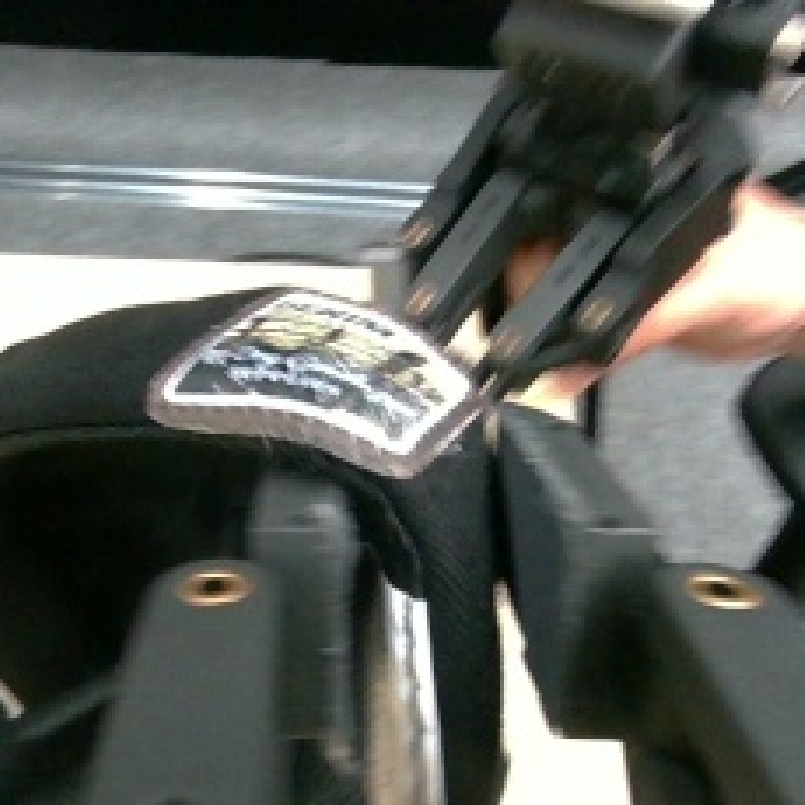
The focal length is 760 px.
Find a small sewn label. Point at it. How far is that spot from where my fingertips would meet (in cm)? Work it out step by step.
Where the fingertips would meet: pixel (418, 470), depth ~ 11.4 cm
Small sewn label: pixel (313, 376), depth ~ 9.0 cm
Ahead = object depth - fingertip depth = 9.0 - 11.4 = -2.4 cm
Right of the fingertips ~ -1.4 cm
Down from the fingertips ~ -1.3 cm
Straight-line distance = sqrt(ahead**2 + right**2 + down**2) = sqrt((-2.4)**2 + (-1.4)**2 + (-1.3)**2) = 3.1 cm
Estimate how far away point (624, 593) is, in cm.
7.7
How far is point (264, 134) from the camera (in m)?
1.641
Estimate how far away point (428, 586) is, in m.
0.088
